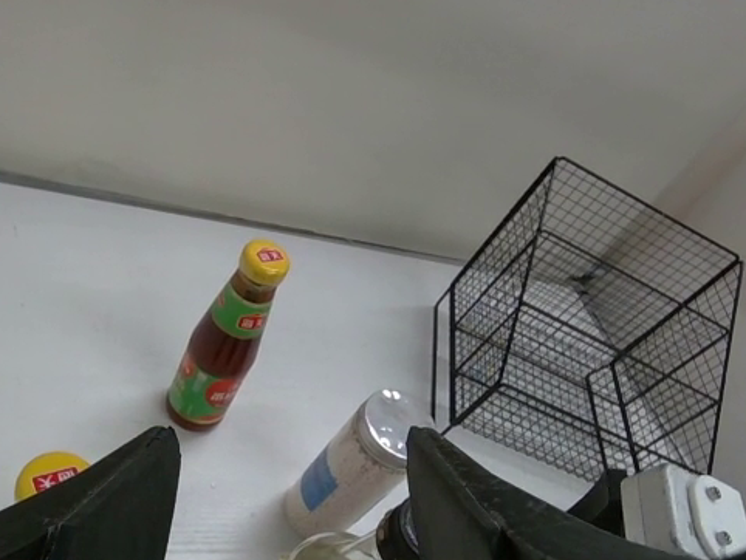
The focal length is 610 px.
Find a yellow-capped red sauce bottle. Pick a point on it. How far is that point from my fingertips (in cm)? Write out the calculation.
Where the fingertips would meet: pixel (291, 438), depth ≈ 14.9 cm
Yellow-capped red sauce bottle: pixel (226, 341), depth ≈ 43.4 cm
Ahead = object depth − fingertip depth = 43.4 − 14.9 = 28.5 cm
Right of the fingertips ≈ -5.7 cm
Down from the fingertips ≈ -3.9 cm
Total distance = √(ahead² + right² + down²) = √(28.5² + (-5.7)² + (-3.9)²) = 29.3 cm
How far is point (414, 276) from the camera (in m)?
0.793
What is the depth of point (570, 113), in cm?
73.1
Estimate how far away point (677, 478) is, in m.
0.241
